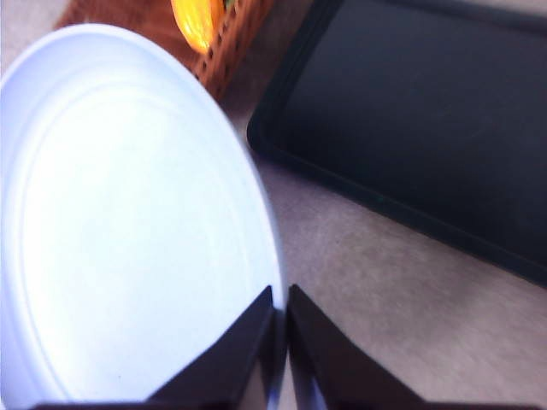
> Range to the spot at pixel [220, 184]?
Looks like 15.3 cm.
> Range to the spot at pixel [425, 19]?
Looks like 28.4 cm.
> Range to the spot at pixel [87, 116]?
Looks like 18.9 cm.
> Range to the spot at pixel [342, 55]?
Looks like 30.5 cm.
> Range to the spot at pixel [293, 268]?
Looks like 28.2 cm.
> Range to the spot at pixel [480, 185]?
Looks like 24.5 cm.
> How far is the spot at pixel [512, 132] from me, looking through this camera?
About 24.5 cm.
